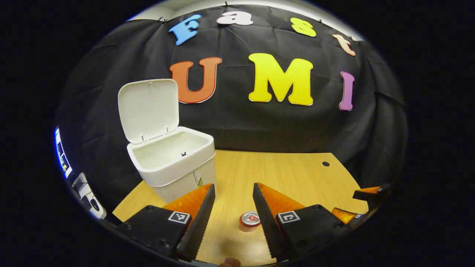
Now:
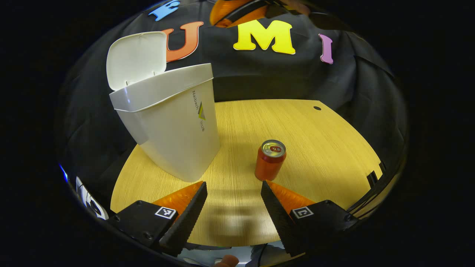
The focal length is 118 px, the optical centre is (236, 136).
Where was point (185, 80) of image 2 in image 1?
[185, 167]
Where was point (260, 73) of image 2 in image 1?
[273, 127]
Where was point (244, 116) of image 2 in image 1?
[248, 172]
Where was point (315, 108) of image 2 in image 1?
[324, 164]
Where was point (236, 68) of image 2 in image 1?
[250, 120]
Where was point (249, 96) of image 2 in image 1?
[259, 149]
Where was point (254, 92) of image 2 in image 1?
[265, 146]
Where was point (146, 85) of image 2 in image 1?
[153, 174]
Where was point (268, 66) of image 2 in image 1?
[282, 120]
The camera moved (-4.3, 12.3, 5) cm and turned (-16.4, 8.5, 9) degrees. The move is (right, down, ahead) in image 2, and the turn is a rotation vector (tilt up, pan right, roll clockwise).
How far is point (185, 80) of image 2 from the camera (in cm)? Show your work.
In image 1: (185, 167)
Lens distortion: too large to triangulate
Estimated depth: about 15.3 cm
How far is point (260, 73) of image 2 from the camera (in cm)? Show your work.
In image 1: (273, 127)
Lens distortion: too large to triangulate
Estimated depth: about 51.4 cm
